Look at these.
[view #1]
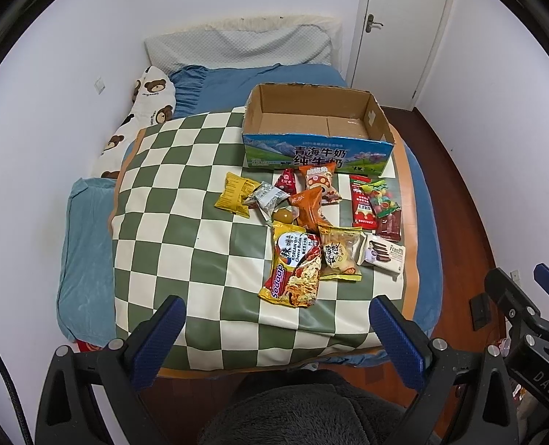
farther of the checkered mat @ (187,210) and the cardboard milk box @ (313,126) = The cardboard milk box
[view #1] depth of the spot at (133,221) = 0.437 meters
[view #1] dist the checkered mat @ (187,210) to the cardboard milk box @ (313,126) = 0.372 meters
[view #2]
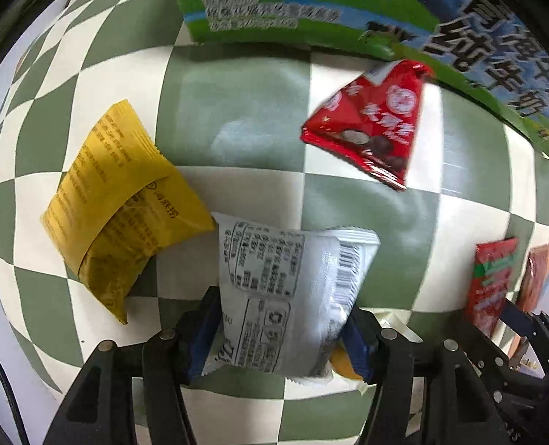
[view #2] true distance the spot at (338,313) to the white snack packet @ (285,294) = 0.024 meters
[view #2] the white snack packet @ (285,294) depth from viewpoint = 0.083 meters
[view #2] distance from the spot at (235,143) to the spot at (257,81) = 0.036 meters
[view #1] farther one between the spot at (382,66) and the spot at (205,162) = The spot at (382,66)
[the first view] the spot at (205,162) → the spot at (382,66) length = 1.873 meters
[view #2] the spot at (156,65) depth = 0.096 meters
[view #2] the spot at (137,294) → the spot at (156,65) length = 0.143 meters
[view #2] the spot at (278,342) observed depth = 0.086 meters
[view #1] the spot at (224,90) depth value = 1.185 meters
